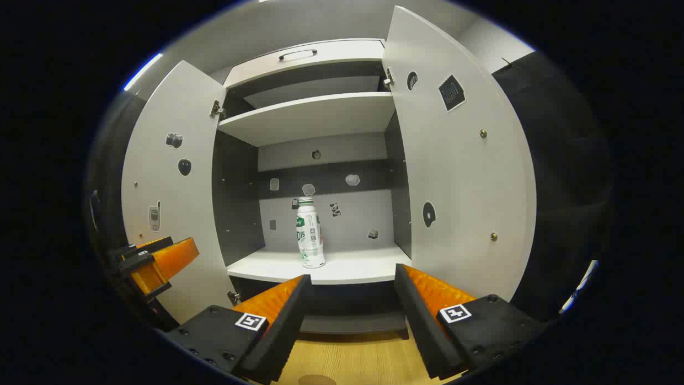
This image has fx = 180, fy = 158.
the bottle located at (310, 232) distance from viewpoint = 40.5 centimeters
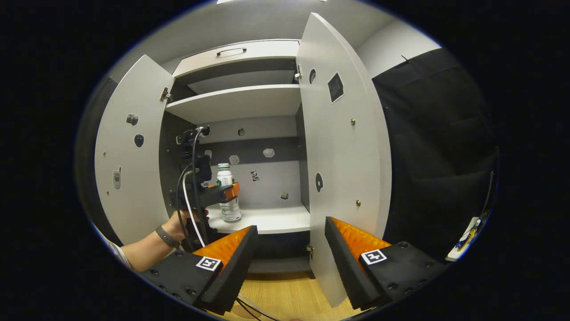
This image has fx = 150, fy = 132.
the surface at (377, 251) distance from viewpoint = 6.2 centimeters
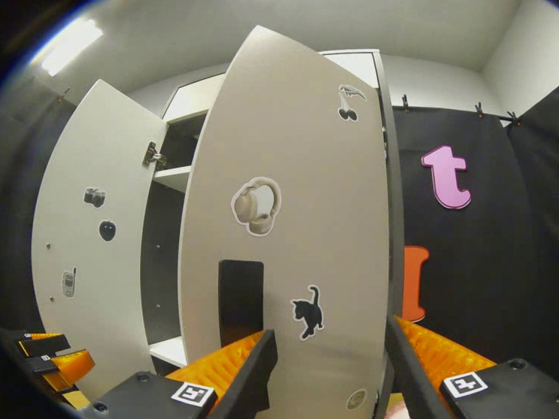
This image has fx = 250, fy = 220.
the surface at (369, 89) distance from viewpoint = 33.3 centimeters
